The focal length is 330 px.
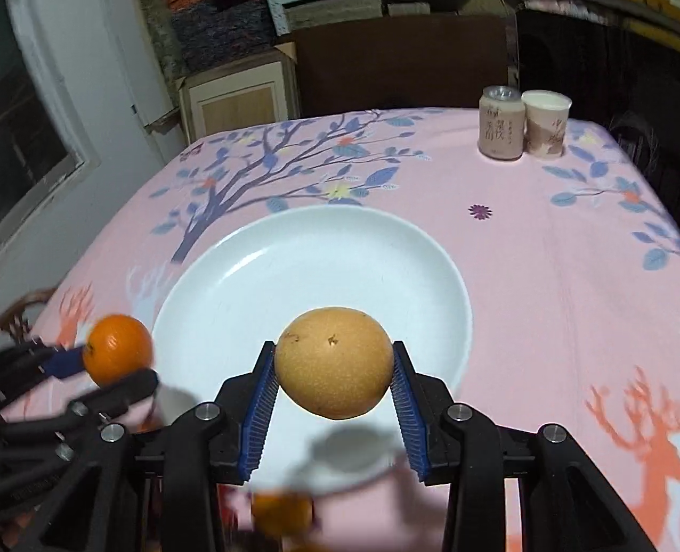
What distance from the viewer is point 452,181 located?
1.238 feet

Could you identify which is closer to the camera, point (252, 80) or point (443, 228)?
point (443, 228)

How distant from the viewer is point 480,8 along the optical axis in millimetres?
839

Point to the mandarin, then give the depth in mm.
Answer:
(116, 348), 136 mm

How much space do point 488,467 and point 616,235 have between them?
0.35m

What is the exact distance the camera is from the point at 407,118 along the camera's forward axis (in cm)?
50.9

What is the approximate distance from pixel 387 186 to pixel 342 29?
102.7cm

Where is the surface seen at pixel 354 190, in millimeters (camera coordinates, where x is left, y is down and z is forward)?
(-18, -107, 399)

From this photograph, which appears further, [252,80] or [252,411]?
[252,80]

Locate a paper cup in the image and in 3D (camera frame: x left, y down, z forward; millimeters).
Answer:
(547, 123), at (-274, -198, 335)

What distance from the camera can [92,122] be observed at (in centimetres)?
99.7

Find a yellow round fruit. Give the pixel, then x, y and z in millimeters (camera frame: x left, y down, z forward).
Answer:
[333,363], at (2, 26, 95)

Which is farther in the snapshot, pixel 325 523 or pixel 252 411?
pixel 325 523

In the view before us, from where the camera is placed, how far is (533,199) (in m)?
0.33

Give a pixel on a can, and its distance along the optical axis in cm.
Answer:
(501, 129), 35.8 cm

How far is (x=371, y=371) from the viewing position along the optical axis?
98 mm

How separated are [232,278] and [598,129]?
62.5 centimetres

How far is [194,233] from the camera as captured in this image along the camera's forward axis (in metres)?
0.40

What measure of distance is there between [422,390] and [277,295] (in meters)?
0.22

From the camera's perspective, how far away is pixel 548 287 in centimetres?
24.8

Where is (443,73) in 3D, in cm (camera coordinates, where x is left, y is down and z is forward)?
(-38.6, -75.0, 100.6)
